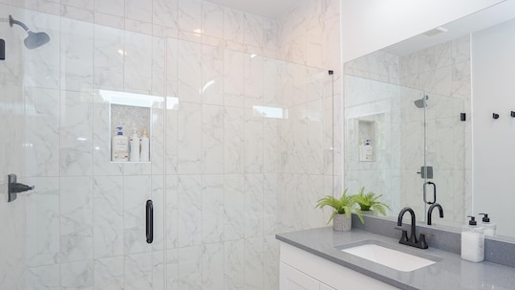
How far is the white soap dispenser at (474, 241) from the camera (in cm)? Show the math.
Opposite edges: (472, 215), (472, 262)
Actual span ≈ 20.6 cm
Apparent span = 262 - 215 = 47 px
Focal length ≈ 300 px
Depth = focal length × actual span / apparent span = 300 × 20.6 / 47 = 131.5 cm
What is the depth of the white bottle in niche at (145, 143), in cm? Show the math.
Opposite edges: (144, 129), (145, 162)
Actual span ≈ 23.4 cm
Apparent span = √((145 - 144)² + (162 - 129)²) = 33 px
Depth = focal length × actual span / apparent span = 300 × 23.4 / 33 = 212.7 cm
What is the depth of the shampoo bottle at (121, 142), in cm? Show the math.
Opposite edges: (120, 126), (120, 162)
Actual span ≈ 24.6 cm
Apparent span = 162 - 126 = 36 px
Depth = focal length × actual span / apparent span = 300 × 24.6 / 36 = 205.0 cm
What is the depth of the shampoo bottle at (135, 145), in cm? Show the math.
Opposite edges: (134, 129), (134, 161)
Actual span ≈ 22.4 cm
Apparent span = 161 - 129 = 32 px
Depth = focal length × actual span / apparent span = 300 × 22.4 / 32 = 210.0 cm
